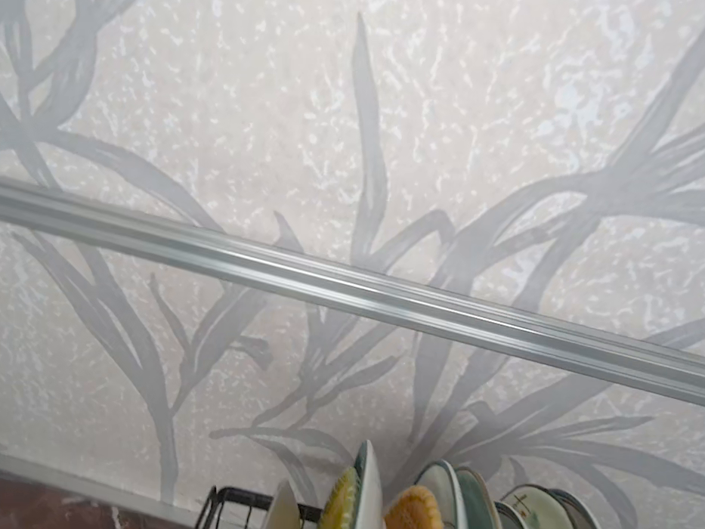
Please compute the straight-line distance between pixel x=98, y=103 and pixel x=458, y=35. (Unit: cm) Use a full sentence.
In the real scene, pixel x=98, y=103 and pixel x=458, y=35 are separated by 32.3 cm, point to point.

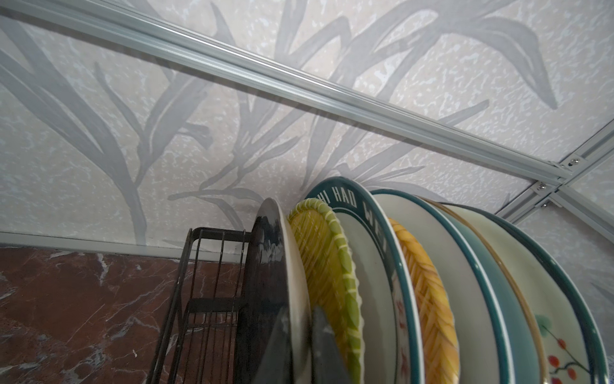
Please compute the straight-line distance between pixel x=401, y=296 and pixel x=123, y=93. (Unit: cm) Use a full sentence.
In the real scene, pixel x=401, y=296 and pixel x=123, y=93 are separated by 38.0 cm, point to point.

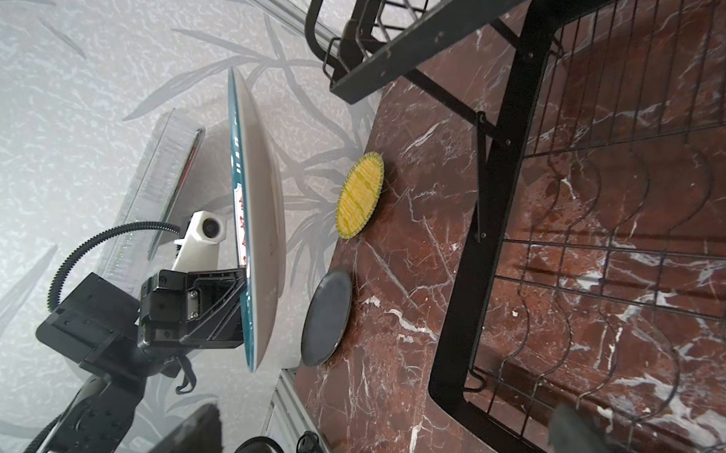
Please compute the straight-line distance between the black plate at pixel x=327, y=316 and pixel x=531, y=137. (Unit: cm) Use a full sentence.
In the real scene, the black plate at pixel x=327, y=316 and pixel x=531, y=137 are separated by 47.6 cm, point to point.

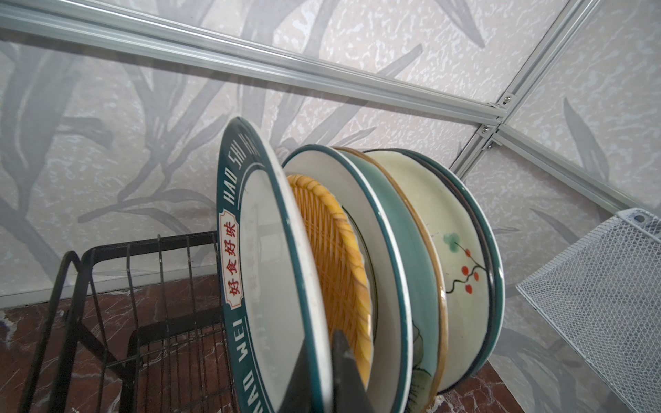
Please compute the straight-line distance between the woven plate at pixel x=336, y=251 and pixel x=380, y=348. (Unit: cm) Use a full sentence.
In the real scene, the woven plate at pixel x=336, y=251 and pixel x=380, y=348 are separated by 5.1 cm, point to point.

